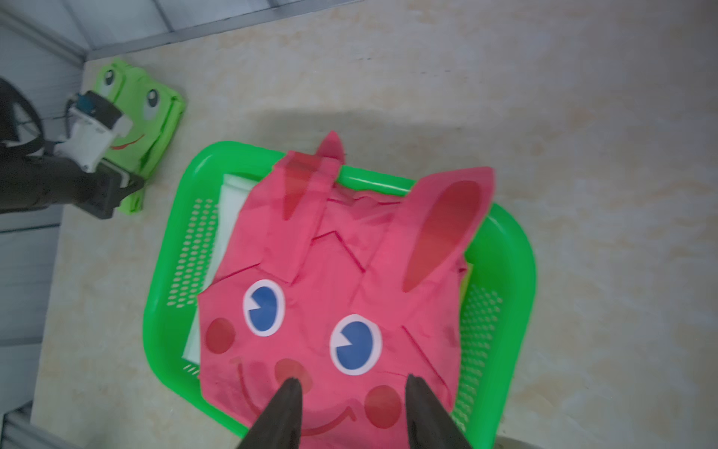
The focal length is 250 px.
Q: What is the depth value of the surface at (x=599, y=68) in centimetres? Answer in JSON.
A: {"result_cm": 26.6}
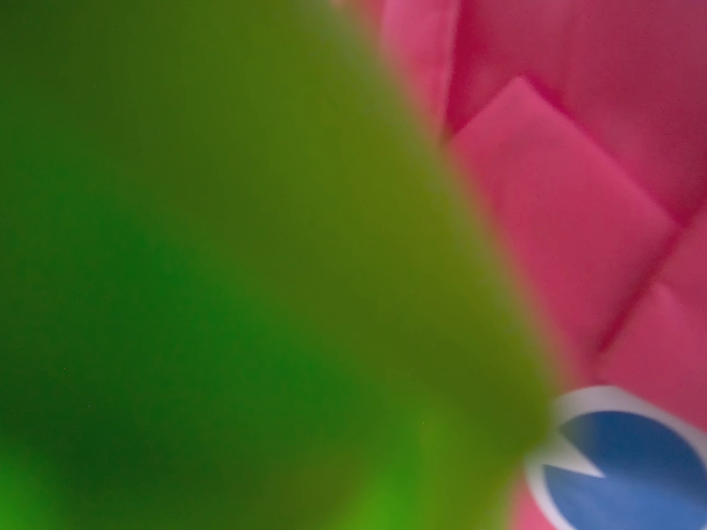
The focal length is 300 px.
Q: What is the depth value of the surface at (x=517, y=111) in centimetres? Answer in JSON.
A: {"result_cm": 6.8}
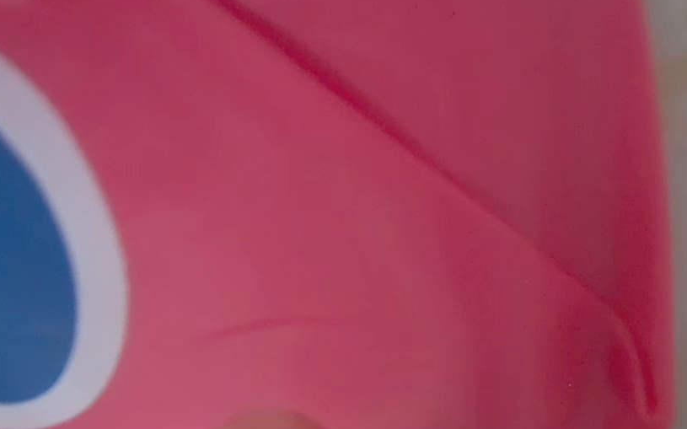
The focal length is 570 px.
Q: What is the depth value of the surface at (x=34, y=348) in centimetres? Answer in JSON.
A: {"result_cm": 9.6}
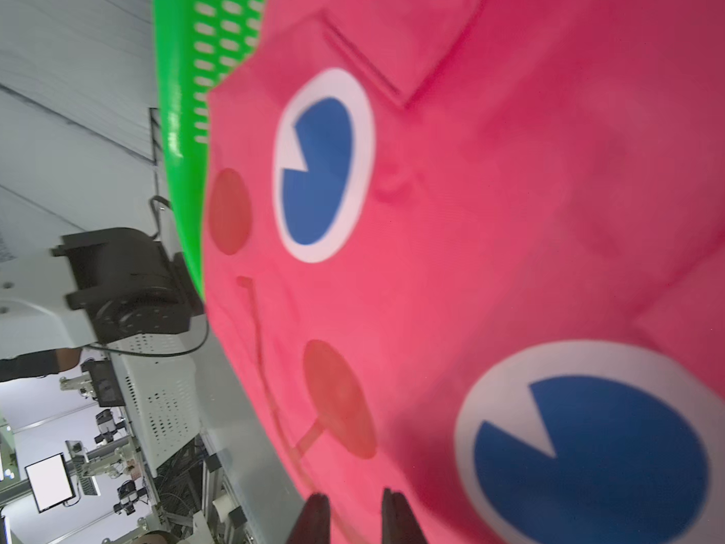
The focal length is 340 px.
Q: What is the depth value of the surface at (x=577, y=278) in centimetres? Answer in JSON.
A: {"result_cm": 6.3}
